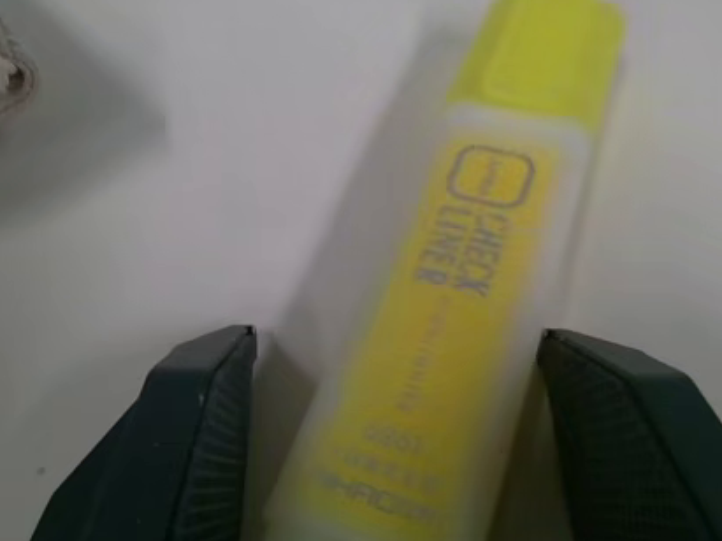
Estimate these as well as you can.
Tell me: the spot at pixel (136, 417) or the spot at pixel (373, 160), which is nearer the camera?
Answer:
The spot at pixel (136, 417)
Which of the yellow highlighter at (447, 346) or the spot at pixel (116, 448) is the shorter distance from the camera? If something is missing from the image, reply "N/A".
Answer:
The spot at pixel (116, 448)
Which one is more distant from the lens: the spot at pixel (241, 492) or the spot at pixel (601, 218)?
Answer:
The spot at pixel (601, 218)
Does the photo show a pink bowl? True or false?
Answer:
False
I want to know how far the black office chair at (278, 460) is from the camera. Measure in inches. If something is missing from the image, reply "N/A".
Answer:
N/A
